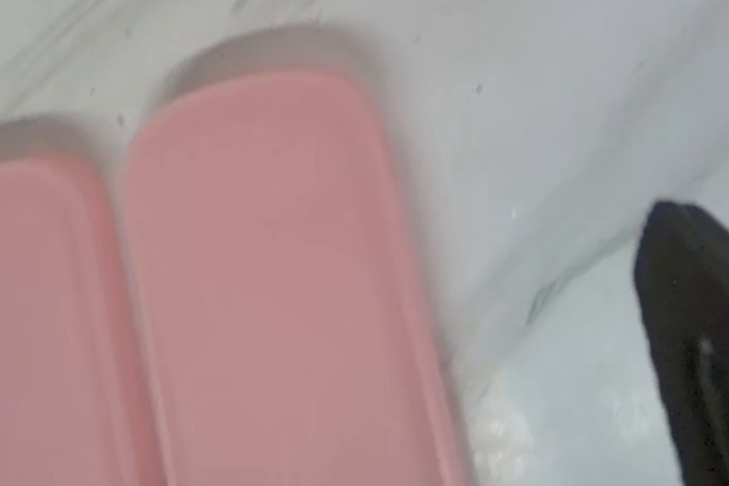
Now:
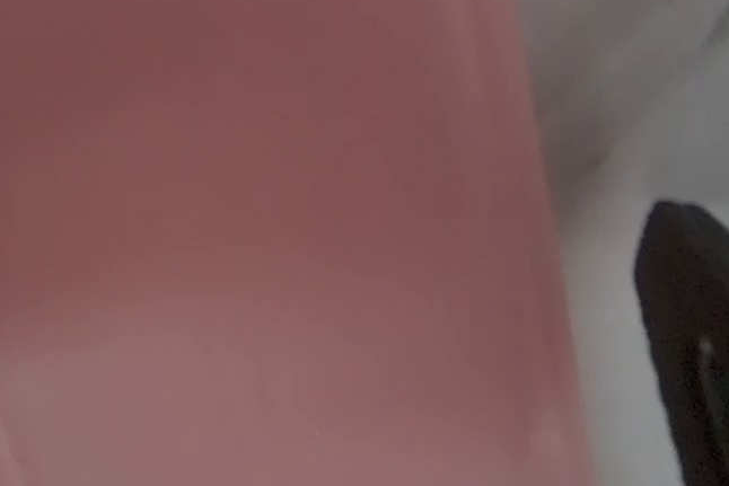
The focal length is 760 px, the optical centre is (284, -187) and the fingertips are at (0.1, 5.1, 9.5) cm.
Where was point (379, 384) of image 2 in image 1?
out of view
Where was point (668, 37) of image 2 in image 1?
[508, 315]
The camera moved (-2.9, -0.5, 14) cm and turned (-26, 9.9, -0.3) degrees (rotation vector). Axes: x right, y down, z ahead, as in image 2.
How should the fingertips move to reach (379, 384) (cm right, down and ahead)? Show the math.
Same point in image 1: out of view, so can't triangulate
Depth by eye ≈ 10.3 cm
Right of the camera ≈ 1.3 cm
Down from the camera ≈ 7.2 cm
From the fingertips = (right, down, depth) - fingertips = (1.3, 7.2, 10.3) - (0.1, 5.1, 9.5) = (1.2, 2.1, 0.8) cm
Would the fingertips close on that exact spot? no
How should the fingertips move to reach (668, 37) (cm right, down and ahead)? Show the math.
Same point in image 1: (508, 315)
Lens distortion: small
With the camera's turn undone = (508, 315) rotated by (26, -9.9, 0.3) degrees = (344, -95)
Shift in x = 344 - 668 = -324 px
Pixels from centre = 344 - 284 = 60 px
Depth = (focal length · move right - pixels from centre · move ahead) / shift = (760 · (-2.9) - 60 · 14) / (-324) = (-2204 - 840) / (-324) = -3044 / (-324) = 9.4 cm
Right of the camera ≈ 4.8 cm
Down from the camera ≈ 2.6 cm
From the fingertips = (right, down, depth) - fingertips = (4.8, 2.6, 9.4) - (0.1, 5.1, 9.5) = (4.7, -2.5, -0.1) cm
Would the fingertips close on that exact spot? no
